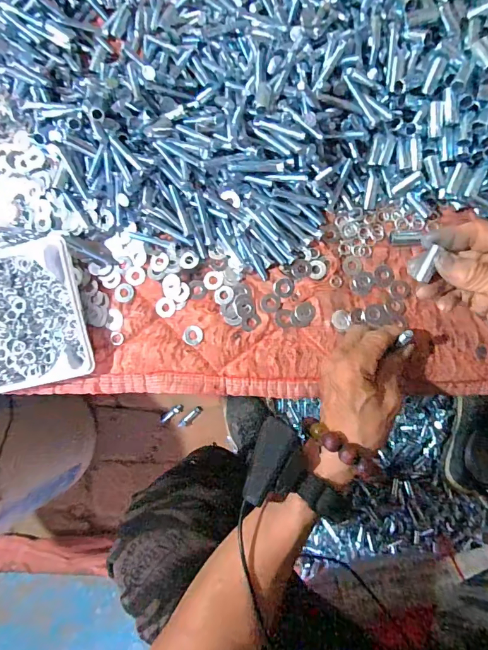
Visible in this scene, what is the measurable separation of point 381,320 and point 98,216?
12.95 inches

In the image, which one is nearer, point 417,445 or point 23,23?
point 23,23

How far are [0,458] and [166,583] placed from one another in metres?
0.387

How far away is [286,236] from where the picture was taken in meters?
0.418

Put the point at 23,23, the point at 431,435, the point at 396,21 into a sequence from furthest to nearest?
the point at 431,435, the point at 23,23, the point at 396,21

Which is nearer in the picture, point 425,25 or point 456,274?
point 456,274

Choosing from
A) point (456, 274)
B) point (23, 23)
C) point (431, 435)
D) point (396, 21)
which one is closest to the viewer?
point (456, 274)

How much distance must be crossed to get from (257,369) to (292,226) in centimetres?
15.9

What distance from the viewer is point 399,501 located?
30.13 inches

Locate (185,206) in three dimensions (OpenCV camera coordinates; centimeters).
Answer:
(-6.3, -13.0, 42.4)

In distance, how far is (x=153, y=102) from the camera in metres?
0.421

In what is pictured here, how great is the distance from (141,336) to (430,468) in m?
0.642

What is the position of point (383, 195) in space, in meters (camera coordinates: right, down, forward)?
(0.153, -0.142, 0.416)

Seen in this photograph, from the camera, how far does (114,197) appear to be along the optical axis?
425 millimetres

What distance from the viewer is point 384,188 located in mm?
416

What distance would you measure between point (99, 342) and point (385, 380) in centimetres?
30.5

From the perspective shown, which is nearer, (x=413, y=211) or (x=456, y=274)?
(x=456, y=274)

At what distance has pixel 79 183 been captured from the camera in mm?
417

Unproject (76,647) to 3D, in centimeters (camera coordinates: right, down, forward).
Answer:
(-36.1, 69.9, 90.2)

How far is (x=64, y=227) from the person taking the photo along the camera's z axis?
43.4 cm

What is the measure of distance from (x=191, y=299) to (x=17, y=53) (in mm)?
335

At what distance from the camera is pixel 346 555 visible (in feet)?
2.514

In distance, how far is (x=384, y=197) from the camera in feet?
1.366
